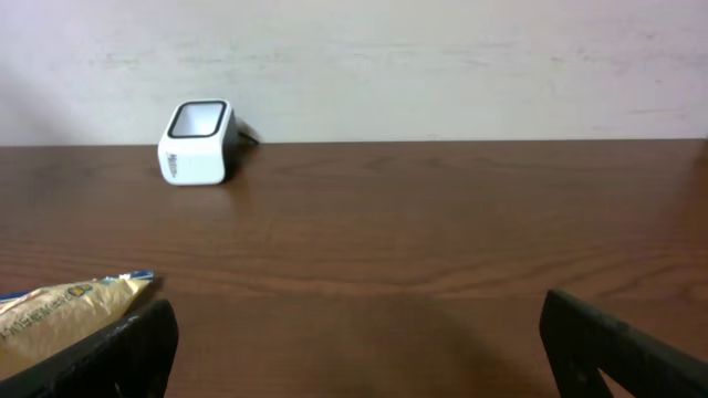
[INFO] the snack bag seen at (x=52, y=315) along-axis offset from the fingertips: 122mm
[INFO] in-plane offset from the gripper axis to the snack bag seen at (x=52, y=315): 213mm to the left, 110mm down
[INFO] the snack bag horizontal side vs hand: left
